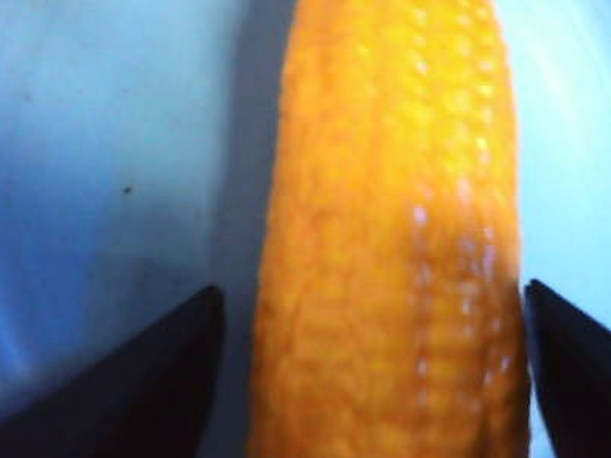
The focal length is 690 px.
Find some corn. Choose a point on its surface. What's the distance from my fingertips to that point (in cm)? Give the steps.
Where the fingertips would meet: at (381, 302), depth ≈ 12.3 cm
Corn: at (386, 198), depth ≈ 11.1 cm
Forward = object depth - fingertip depth = 11.1 - 12.3 = -1.2 cm
Right of the fingertips ≈ 0.1 cm
Down from the fingertips ≈ -2.0 cm
Distance = sqrt(forward^2 + right^2 + down^2) = sqrt((-1.2)^2 + 0.1^2 + (-2.0)^2) = 2.3 cm
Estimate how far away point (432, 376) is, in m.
0.103
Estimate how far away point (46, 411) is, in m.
0.082
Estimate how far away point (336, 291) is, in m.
0.107
